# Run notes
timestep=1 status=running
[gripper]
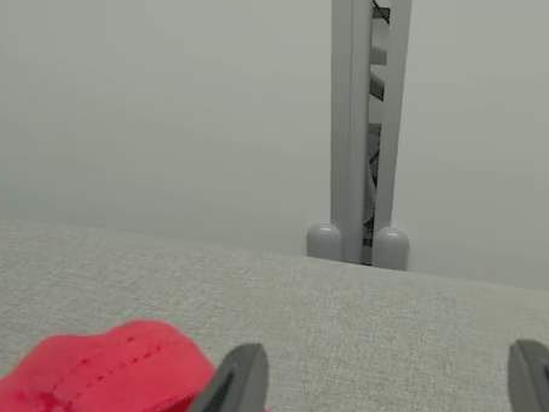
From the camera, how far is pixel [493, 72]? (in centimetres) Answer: 55.1 centimetres
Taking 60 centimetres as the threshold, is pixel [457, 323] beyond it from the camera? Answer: No
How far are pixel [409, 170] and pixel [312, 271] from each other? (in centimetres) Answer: 28.7 centimetres
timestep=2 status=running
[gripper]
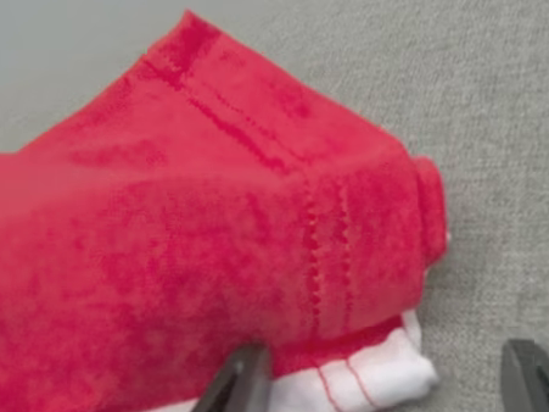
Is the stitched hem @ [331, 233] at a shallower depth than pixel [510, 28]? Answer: Yes
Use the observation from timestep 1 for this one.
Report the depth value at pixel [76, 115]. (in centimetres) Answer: 68.0 centimetres
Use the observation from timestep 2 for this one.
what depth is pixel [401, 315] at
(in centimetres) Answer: 10.9 centimetres
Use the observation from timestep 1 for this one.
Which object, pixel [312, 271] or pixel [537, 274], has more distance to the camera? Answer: Pixel [537, 274]
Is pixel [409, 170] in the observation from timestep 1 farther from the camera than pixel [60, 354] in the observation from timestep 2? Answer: Yes
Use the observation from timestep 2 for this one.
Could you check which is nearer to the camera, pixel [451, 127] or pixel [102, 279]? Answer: Pixel [102, 279]
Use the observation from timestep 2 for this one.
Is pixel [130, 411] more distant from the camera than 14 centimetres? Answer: No
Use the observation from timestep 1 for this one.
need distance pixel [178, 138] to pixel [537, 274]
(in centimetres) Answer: 40.2 centimetres
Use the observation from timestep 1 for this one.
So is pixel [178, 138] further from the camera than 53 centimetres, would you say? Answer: Yes
